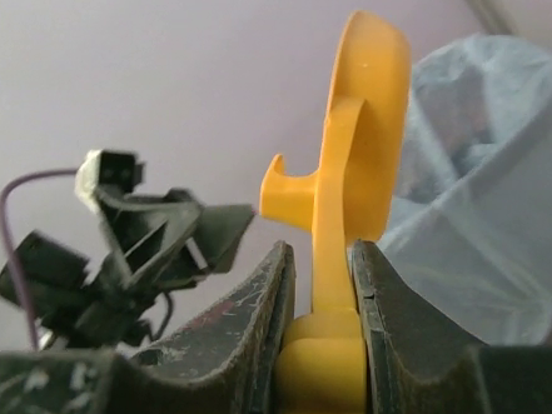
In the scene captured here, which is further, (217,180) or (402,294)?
(217,180)

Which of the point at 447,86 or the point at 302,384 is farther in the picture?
the point at 447,86

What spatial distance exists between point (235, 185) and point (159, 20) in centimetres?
28.4

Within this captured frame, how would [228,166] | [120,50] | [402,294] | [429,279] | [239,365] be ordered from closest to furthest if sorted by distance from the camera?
1. [239,365]
2. [402,294]
3. [429,279]
4. [120,50]
5. [228,166]

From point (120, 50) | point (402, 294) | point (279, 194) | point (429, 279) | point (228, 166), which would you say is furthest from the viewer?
point (228, 166)

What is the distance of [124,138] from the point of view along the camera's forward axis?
86.3 cm

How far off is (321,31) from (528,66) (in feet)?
1.631

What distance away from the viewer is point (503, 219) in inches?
14.83

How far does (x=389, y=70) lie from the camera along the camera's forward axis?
0.660 ft

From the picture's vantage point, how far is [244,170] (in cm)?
91.2

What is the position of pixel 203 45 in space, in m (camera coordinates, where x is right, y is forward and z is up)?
(-0.110, 0.842, 0.250)

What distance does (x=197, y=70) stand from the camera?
85.1 cm

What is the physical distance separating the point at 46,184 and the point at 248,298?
2.727 ft

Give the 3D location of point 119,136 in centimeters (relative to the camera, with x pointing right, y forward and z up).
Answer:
(-23.7, 86.1, 10.9)

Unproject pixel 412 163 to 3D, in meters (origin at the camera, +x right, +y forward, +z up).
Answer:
(0.148, 0.571, 0.047)

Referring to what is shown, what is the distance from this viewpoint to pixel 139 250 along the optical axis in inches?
17.76

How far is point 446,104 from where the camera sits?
546 mm

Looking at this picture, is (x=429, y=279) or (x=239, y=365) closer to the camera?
(x=239, y=365)

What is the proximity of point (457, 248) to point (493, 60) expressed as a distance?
0.638 ft

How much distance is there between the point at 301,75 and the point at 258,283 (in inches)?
31.49

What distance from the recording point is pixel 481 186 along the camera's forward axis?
0.370 metres

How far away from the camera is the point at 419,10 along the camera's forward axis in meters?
0.882
